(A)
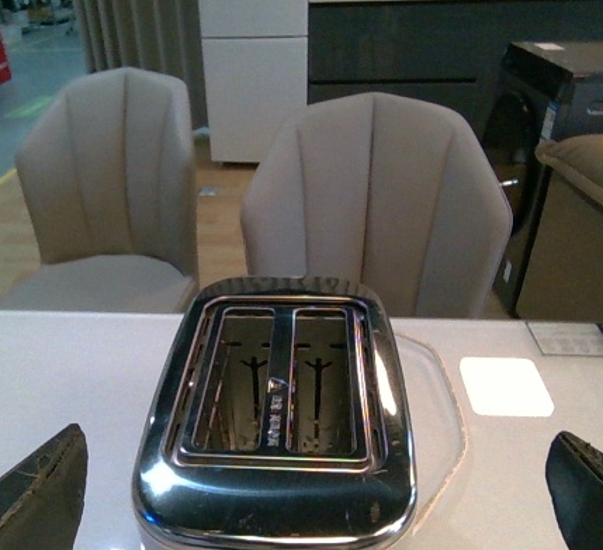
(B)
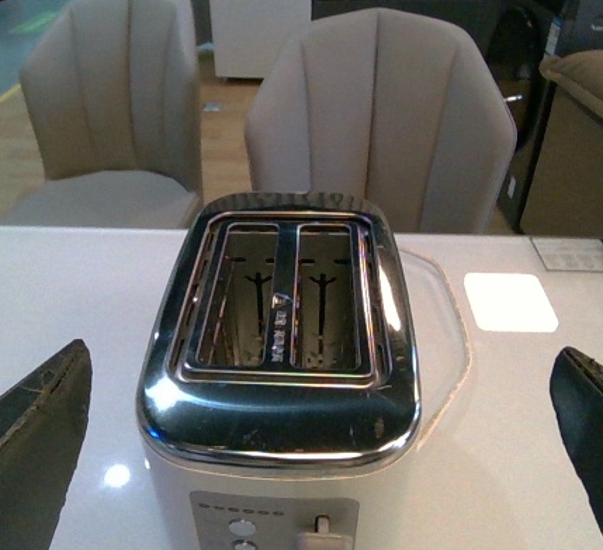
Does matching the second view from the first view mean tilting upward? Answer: No
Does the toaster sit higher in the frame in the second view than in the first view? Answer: Yes
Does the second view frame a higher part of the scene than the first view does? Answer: No
